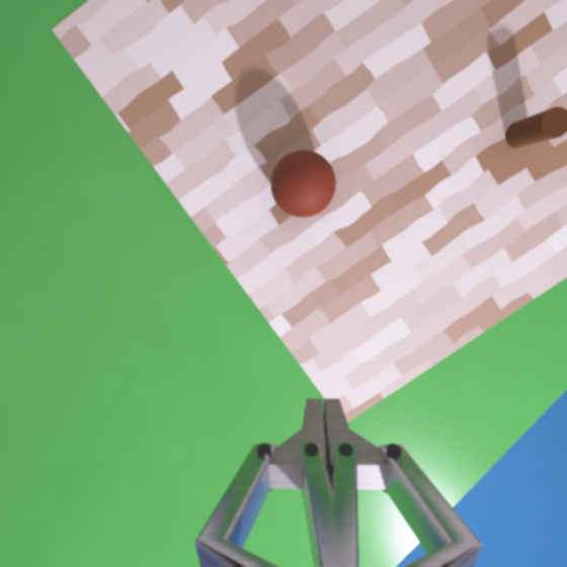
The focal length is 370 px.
Query: From the wrist camera, does the cylinder @ [538, 128] show up left or right of the gripper?
Result: Right
Query: Compared with the jaws, is point [556, 204] on the left or the right?
Result: Right
Query: How much further along its pointing direction must the tool tip go to reach the level of the cylinder @ [538, 128]? Round it.
Result: 15 cm
Query: Which direction along each gripper axis, and how far, to get the fingertips on the ball @ [303, 183]? Round it.
Result: Left 1 cm / up 6 cm / forward 12 cm
Query: How far do I need to slide sideways to line up with point [94, 232]? Round it.
Result: Left 15 cm
Query: Please report the left/right offset of point [101, 416] from the gripper. Round it.
Result: Left 16 cm
